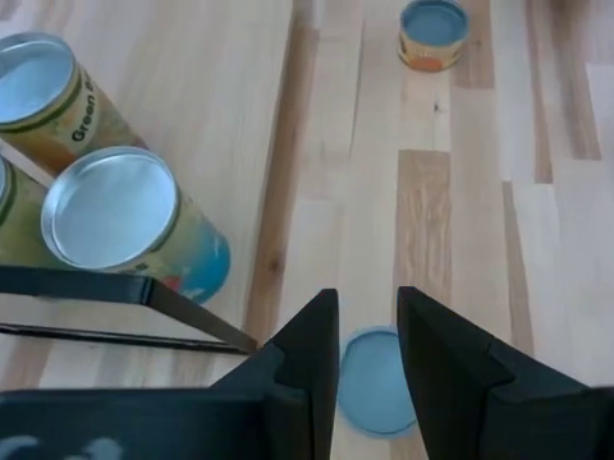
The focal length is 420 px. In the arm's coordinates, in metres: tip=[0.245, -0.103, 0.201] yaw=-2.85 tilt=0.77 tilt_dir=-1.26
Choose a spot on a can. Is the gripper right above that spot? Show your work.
Can: at (372, 382)
Spot straight below the gripper: (351, 370)
Offset right in the image ≈ 0.013 m
Offset up in the image ≈ -0.007 m
Image right, in the arm's axes = (cos(yaw), sin(yaw)) = (cos(-2.85), sin(-2.85)) = (-0.958, -0.287)
Image up, in the arm's axes = (-sin(yaw), cos(yaw)) = (0.287, -0.958)
Move = offset right × image right + offset up × image up = 0.013 × (-0.958, -0.287) + (-0.007) × (0.287, -0.958) = (-0.014, 0.003) m
Goal = tip + move = (0.245, -0.103) + (-0.014, 0.003) = (0.231, -0.100) m
Length of the move = √((-0.014)² + 0.003²) = 0.014 m
Lined up (within 0.02 m)? 0.014 < 0.02, so yes
